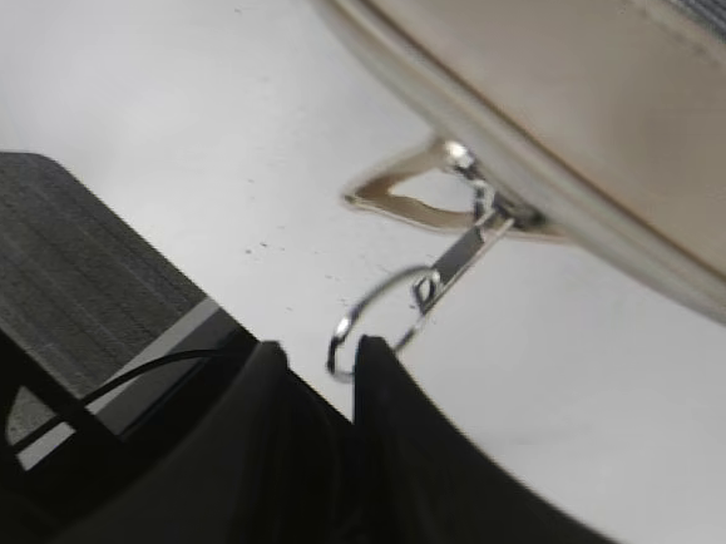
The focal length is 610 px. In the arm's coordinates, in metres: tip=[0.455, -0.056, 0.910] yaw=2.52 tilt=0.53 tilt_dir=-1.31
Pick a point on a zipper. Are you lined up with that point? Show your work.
Zipper: at (480, 223)
Spot straight below the gripper: (457, 291)
Offset right in the picture: about 0.010 m
Offset up in the picture: about 0.028 m
Picture right, in the arm's axes = (cos(yaw), sin(yaw)) = (cos(2.52), sin(2.52)) = (-0.813, 0.582)
Picture up, in the arm's axes = (-sin(yaw), cos(yaw)) = (-0.582, -0.813)
Move = offset right * picture right + offset up * picture up = 0.010 * (-0.813, 0.582) + 0.028 * (-0.582, -0.813) = (-0.024, -0.017) m
Goal = tip + move = (0.455, -0.056) + (-0.024, -0.017) = (0.431, -0.073) m
Distance to move = sqrt((-0.024)^2 + (-0.017)^2) = 0.029 m
Lined up (within 0.02 m)? 0.029 >= 0.02, so no
